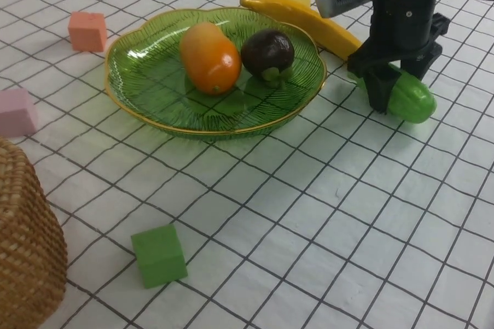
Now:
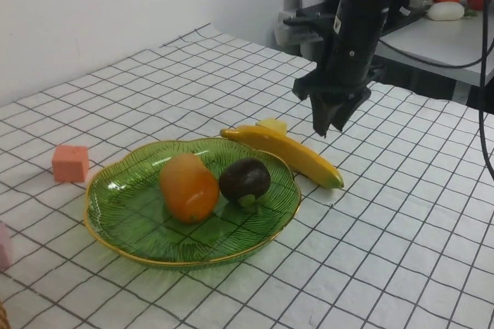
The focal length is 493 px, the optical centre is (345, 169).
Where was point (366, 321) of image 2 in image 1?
[392, 195]
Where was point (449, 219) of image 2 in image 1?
[481, 100]
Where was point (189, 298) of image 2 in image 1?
[216, 167]
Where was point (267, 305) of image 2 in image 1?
[293, 177]
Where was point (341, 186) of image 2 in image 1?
hidden
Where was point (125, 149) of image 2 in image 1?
[143, 19]
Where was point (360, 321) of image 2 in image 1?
[386, 195]
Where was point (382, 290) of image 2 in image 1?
[409, 167]
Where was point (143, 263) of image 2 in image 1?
[168, 131]
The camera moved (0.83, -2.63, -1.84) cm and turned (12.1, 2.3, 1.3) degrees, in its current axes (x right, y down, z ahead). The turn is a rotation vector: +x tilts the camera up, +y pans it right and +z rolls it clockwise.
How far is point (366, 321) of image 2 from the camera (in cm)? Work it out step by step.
Same point in image 1: (392, 195)
Lens distortion: small
With the camera's turn undone = (392, 195) rotated by (-12.1, -2.3, -1.3) degrees = (375, 301)
Parallax in y = 301 - 321 = -20 px
Pixels from centre = 301 - 169 = 132 px
Depth = (focal length * move down - pixels from centre * move ahead) / parallax = (493 * (-2.63) - 132 * (-1.84)) / (-20) = (-1296.59 - (-242.88)) / (-20) = -1053.71 / (-20) = 52.7 cm
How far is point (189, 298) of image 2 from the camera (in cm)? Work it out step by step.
Same point in image 1: (216, 167)
Lens distortion: small
With the camera's turn undone = (216, 167) rotated by (-12.1, -2.3, -1.3) degrees = (193, 277)
Parallax in y = 277 - 298 = -21 px
Pixels from centre = 277 - 169 = 108 px
Depth = (focal length * move down - pixels from centre * move ahead) / parallax = (493 * (-2.63) - 108 * (-1.84)) / (-21) = (-1296.59 - (-198.72)) / (-21) = -1097.87 / (-21) = 52.3 cm
